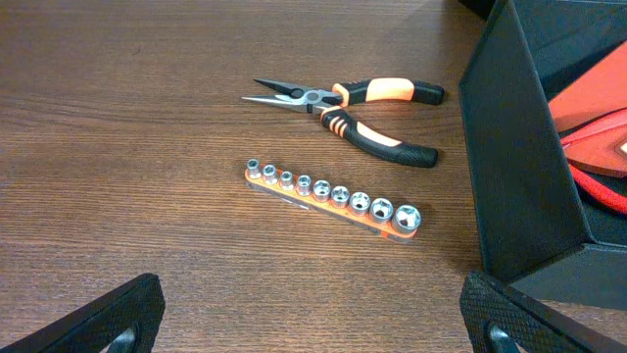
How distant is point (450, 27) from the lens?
1.085 feet

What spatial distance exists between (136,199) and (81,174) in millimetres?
54

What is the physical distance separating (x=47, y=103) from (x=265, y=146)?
8.15 inches

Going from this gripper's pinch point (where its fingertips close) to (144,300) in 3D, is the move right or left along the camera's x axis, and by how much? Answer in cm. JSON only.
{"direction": "left", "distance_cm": 4.5}

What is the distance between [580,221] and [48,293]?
28.2cm

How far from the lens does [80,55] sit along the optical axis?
31.7 centimetres

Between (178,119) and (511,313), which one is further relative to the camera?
(178,119)

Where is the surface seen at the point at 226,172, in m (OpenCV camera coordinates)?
(-0.066, -0.004, 0.239)

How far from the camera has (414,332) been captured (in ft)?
0.59

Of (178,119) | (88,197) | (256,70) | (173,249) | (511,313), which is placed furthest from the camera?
(256,70)

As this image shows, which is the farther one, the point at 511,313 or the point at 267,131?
the point at 267,131

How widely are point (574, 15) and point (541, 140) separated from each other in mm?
141

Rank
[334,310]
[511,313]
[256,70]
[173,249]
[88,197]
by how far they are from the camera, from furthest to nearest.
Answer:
[256,70] > [88,197] > [173,249] > [334,310] > [511,313]

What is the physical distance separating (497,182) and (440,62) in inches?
6.21

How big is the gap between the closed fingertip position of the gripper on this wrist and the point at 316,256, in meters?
0.11

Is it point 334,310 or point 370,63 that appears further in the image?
point 370,63

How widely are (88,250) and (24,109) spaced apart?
167mm

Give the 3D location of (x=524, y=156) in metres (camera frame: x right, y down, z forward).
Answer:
(0.110, -0.011, 0.165)

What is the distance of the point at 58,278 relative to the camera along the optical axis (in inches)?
7.80

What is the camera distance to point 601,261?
125 mm

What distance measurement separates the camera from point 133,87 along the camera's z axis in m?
0.29

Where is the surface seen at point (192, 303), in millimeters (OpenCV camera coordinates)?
(-73, 76, 189)

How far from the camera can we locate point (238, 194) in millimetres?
228

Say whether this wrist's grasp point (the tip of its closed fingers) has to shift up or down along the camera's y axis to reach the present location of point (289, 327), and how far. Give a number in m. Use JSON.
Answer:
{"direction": "down", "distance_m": 0.053}

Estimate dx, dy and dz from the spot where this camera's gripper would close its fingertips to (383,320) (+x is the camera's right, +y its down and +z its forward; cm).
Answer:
(4.1, 4.9, 8.7)

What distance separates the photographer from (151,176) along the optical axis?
9.37 inches

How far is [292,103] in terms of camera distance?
0.26 m
